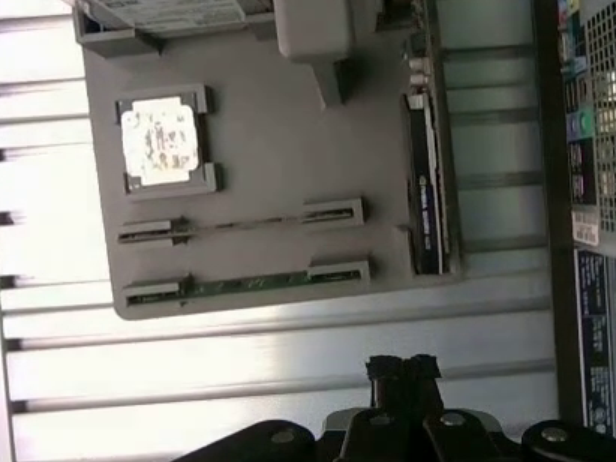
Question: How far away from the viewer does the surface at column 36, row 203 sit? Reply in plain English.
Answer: Looking through the camera, the surface at column 36, row 203 is about 38.8 cm away.

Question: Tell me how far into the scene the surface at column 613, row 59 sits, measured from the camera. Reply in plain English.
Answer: In camera coordinates, the surface at column 613, row 59 has a depth of 26.2 cm.

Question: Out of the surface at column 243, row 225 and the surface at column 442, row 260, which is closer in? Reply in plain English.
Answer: Of the surface at column 243, row 225 and the surface at column 442, row 260, nearest the camera position is the surface at column 442, row 260.

